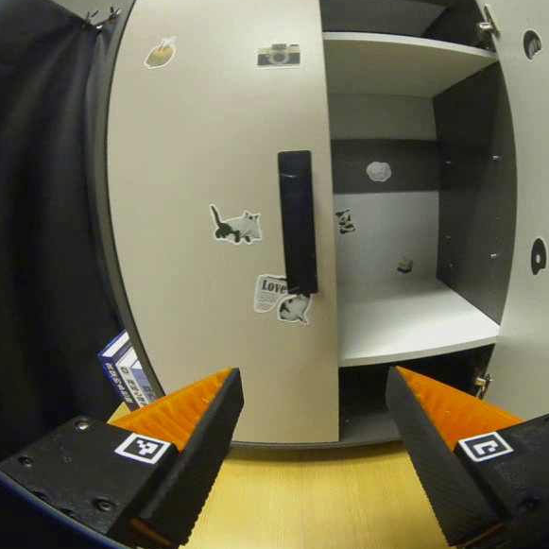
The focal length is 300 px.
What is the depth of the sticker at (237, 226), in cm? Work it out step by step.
Real span ≈ 5.0 cm
Edge pixels: (214, 222), (260, 231)
Span in pixels = √((260 - 214)² + (231 - 222)²) = 47 px
Distance = focal length · real span / span in pixels = 300 · 5.0 / 47 = 31.9 cm
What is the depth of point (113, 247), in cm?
29.9
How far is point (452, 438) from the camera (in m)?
0.073
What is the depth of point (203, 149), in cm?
28.3
